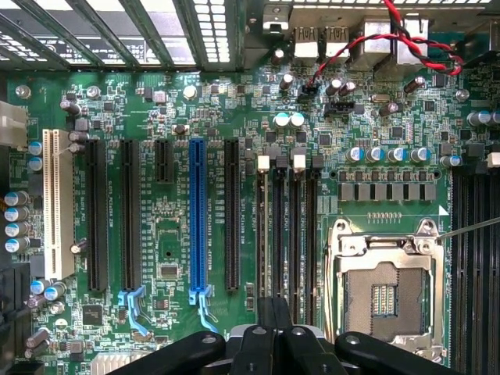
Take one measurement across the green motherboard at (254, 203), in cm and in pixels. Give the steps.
True span ~ 15.1 cm
Edges: (251, 72), (257, 315)
Span in pixels = sqrt((257 - 251)**2 + (315 - 72)**2) = 243 px
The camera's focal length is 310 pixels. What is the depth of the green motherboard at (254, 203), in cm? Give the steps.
Depth = focal length * true span / span in pixels = 310 * 15.1 / 243 = 19.3 cm
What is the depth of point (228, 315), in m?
0.192
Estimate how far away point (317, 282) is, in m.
0.192
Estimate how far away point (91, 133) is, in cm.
18.8
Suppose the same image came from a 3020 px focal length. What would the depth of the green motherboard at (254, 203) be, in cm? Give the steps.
Depth = focal length * true span / span in pixels = 3020 * 15.1 / 243 = 187.7 cm
